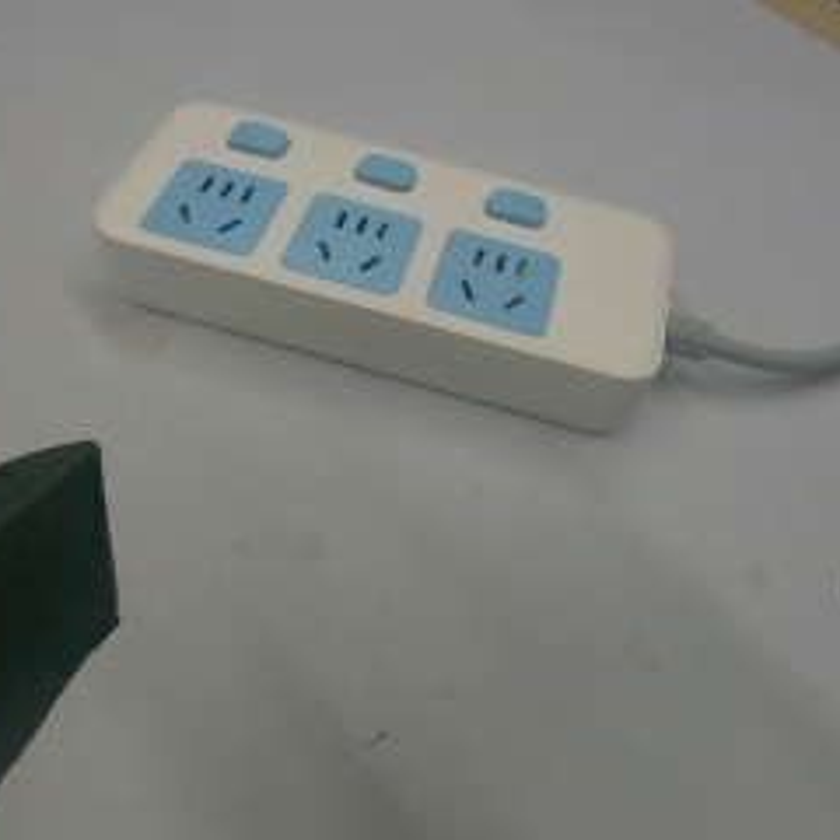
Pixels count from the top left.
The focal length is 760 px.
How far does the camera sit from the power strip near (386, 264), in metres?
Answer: about 0.214 metres
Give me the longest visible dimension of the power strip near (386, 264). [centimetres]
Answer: about 16.3 centimetres
